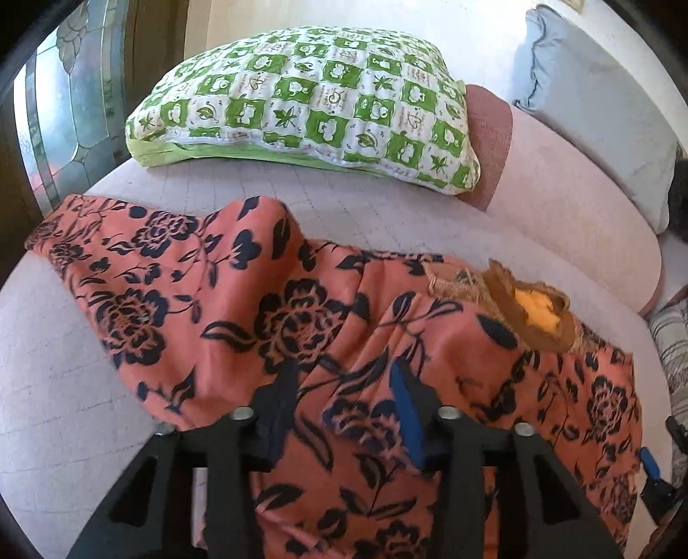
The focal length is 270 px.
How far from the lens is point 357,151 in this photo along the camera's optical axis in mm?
272

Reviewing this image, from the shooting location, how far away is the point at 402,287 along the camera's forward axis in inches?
8.05

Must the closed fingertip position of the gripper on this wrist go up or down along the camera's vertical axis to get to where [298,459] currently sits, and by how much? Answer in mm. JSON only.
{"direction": "down", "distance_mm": 52}

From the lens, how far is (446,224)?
311 millimetres

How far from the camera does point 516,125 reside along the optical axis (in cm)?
32.4

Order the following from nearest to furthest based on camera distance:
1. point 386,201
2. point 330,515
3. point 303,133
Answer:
point 330,515
point 303,133
point 386,201

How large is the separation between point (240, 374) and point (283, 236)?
0.095m

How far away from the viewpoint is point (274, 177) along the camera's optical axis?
0.959 feet

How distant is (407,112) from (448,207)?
0.152 m

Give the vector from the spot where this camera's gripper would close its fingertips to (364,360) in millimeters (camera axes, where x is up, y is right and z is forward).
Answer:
(-6, 13, 33)

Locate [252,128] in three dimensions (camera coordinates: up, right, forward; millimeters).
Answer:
(186, -103, 239)

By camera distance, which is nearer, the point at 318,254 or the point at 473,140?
the point at 318,254

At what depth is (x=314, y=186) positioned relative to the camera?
294 millimetres

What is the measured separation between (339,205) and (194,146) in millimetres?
202

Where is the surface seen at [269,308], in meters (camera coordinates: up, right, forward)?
(-0.009, -0.049, 0.168)

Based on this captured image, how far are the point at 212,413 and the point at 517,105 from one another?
73.9 cm

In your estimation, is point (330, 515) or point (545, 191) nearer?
point (330, 515)

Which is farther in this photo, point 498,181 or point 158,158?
point 498,181

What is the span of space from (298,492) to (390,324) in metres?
0.120

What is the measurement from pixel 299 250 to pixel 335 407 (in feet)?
0.393

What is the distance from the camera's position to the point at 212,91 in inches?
7.96

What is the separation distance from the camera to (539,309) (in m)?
0.228

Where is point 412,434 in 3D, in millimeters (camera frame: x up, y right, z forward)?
(-46, 23, 77)

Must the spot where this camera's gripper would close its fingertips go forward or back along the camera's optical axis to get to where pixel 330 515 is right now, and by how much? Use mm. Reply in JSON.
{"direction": "back", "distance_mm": 30}

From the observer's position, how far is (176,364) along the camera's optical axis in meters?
0.134

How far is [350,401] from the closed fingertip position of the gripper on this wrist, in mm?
30

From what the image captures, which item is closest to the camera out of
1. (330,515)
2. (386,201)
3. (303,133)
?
(330,515)
